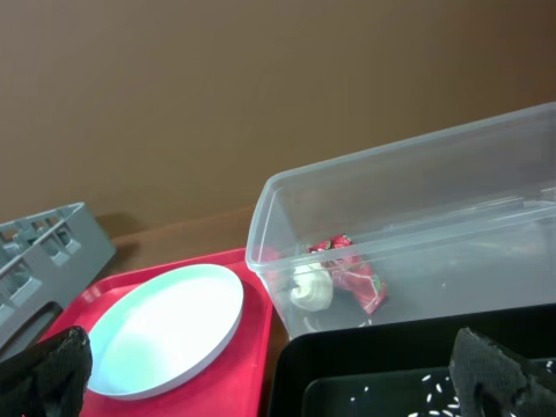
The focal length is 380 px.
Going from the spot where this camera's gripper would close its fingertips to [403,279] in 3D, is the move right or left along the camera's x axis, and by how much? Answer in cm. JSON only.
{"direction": "right", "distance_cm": 9.1}

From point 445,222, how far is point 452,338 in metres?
0.187

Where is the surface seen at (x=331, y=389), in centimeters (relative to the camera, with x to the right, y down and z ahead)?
(4.1, 13.8, 28.6)

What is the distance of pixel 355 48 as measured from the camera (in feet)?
1.689

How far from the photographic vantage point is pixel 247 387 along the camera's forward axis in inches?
12.32

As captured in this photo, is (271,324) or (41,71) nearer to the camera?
(271,324)

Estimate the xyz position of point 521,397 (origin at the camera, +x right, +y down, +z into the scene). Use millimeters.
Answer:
(45, 35, 70)

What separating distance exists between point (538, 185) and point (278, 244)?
286 millimetres

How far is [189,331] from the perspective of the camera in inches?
15.55

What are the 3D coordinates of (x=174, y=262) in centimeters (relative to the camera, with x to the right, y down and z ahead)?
(-15.3, 7.9, 55.2)

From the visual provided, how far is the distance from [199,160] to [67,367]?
551mm

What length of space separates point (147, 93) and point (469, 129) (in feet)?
1.471

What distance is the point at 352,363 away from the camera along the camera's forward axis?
0.286 metres

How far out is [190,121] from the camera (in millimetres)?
585

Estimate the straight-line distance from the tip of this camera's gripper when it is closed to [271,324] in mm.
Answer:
273

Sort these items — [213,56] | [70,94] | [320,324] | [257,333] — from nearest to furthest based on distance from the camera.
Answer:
[320,324]
[257,333]
[213,56]
[70,94]

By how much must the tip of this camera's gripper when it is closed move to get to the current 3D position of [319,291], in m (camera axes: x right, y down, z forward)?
(0.034, 0.030, 0.200)

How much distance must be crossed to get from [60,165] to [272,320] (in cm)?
50.2

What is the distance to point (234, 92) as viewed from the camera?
21.99 inches

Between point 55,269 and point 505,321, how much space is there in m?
0.540

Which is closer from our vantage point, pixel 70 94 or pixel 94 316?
pixel 94 316

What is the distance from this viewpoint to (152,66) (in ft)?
1.811

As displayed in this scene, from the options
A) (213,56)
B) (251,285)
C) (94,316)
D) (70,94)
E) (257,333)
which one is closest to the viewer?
(257,333)

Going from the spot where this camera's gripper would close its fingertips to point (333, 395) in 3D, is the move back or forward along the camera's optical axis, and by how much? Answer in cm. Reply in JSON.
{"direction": "forward", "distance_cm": 18.7}

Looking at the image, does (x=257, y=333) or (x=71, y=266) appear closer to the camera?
(x=257, y=333)

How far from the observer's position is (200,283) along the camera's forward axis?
1.503ft

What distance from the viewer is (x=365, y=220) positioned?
1.470 feet
